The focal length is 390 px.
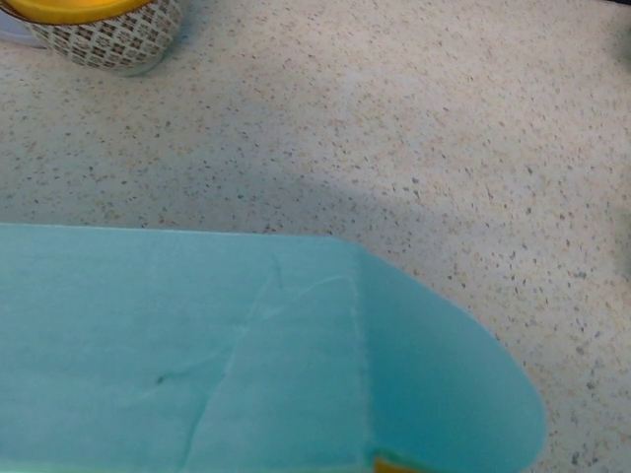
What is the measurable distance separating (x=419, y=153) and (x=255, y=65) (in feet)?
0.461

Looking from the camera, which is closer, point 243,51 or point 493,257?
point 493,257

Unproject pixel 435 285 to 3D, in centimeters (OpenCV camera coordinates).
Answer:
(6.6, 2.5, 21.4)

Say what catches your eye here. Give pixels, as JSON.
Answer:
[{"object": "teal paper", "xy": [197, 345]}]

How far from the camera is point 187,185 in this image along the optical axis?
240mm

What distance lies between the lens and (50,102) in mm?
268

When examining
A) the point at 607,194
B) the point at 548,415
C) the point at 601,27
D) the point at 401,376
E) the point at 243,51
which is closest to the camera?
the point at 401,376

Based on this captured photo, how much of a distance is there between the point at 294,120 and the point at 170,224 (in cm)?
10.9

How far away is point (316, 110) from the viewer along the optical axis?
27.1cm

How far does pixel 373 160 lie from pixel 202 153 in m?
0.112

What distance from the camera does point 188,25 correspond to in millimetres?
310

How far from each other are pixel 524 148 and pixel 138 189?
0.254 metres

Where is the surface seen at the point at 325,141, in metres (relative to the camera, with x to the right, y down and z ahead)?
(0.006, -0.066, 0.259)

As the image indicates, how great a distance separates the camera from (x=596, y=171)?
25.3 cm

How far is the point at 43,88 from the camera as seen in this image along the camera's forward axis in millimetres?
275

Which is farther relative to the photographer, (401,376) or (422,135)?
(422,135)

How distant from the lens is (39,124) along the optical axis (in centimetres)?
25.9

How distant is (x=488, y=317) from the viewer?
206mm
